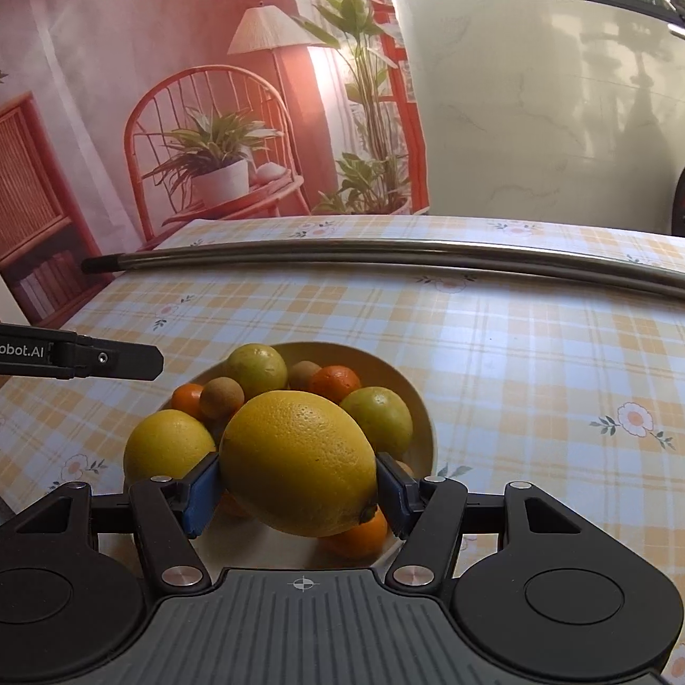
Report the depth value at the large lemon @ (297, 462). about 10.9 centimetres
Tell me how wide the large lemon @ (297, 462) is. about 4.8 centimetres
